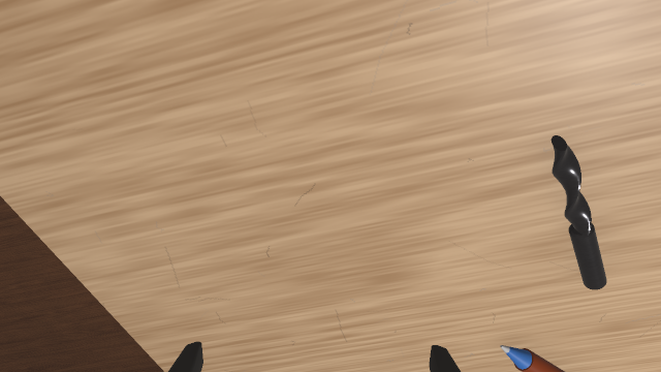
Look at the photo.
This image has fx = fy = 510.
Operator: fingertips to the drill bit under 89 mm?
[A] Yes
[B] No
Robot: B
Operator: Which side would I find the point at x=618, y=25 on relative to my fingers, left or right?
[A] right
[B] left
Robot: A
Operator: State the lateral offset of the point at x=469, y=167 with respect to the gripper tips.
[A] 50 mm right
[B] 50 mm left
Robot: A
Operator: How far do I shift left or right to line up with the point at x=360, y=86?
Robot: 13 mm right
